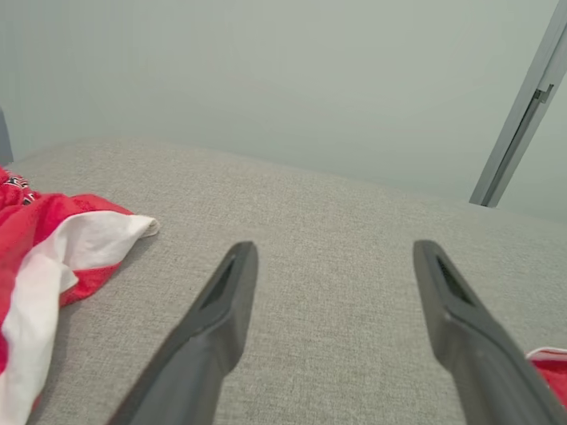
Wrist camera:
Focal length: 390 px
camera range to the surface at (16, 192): 27.7 cm
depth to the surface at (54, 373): 20.5 cm
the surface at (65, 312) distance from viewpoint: 23.6 cm
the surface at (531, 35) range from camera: 59.8 cm
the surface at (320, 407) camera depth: 19.9 cm
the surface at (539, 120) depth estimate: 66.5 cm
